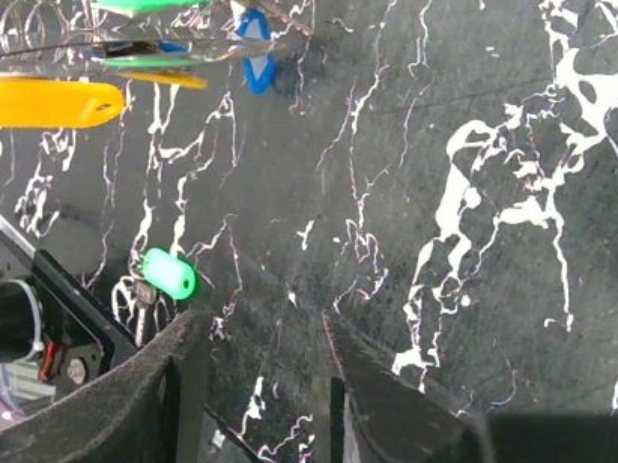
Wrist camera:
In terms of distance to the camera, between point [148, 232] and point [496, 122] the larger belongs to point [148, 232].
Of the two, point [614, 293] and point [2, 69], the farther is point [614, 293].
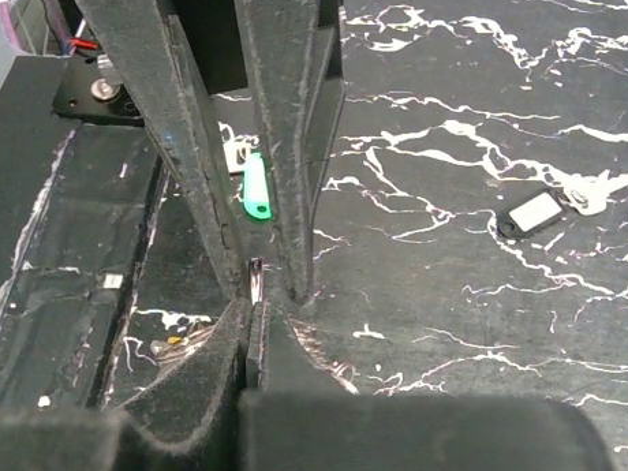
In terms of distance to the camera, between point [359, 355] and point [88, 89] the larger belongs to point [88, 89].
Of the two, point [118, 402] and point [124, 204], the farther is point [124, 204].
